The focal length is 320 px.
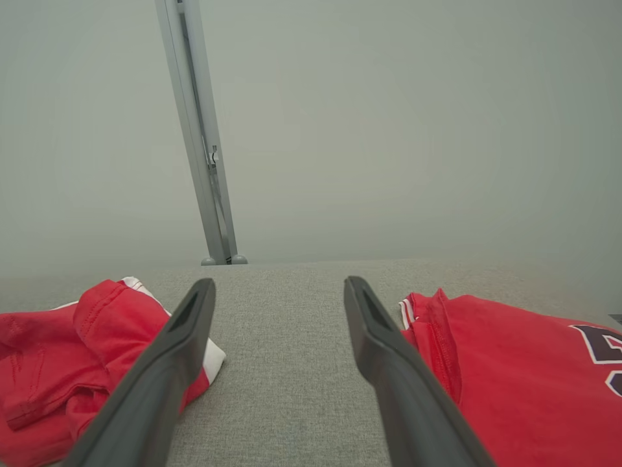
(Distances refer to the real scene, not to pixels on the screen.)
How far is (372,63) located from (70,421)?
67.3 centimetres

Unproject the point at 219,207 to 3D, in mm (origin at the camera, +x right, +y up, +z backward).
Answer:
(-217, 62, -739)

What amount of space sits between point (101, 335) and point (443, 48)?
0.68 meters

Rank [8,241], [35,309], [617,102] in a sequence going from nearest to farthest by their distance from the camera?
[35,309]
[617,102]
[8,241]

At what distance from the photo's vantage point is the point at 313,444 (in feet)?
0.70

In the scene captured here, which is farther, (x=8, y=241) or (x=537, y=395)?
(x=8, y=241)

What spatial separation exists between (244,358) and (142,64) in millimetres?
618

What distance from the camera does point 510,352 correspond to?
263 mm

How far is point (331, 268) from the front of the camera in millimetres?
459

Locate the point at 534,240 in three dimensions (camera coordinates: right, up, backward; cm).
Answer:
(48.2, -1.8, -73.9)

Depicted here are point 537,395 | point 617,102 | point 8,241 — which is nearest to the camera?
point 537,395

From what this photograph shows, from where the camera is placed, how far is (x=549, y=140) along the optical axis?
66.1 cm

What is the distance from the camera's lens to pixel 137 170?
0.69 metres

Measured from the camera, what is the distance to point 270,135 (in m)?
0.67

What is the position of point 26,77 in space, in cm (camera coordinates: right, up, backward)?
(-58.9, 32.8, -61.2)

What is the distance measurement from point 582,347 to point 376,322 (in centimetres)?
27.6

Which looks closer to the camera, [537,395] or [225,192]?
[537,395]

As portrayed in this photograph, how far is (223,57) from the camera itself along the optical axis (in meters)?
0.62

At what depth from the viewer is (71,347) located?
22.9cm

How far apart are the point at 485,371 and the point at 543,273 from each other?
280 millimetres

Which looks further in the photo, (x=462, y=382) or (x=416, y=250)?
(x=416, y=250)

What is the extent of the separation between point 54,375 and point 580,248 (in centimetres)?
94.6

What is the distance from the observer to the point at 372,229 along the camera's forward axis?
0.74 meters
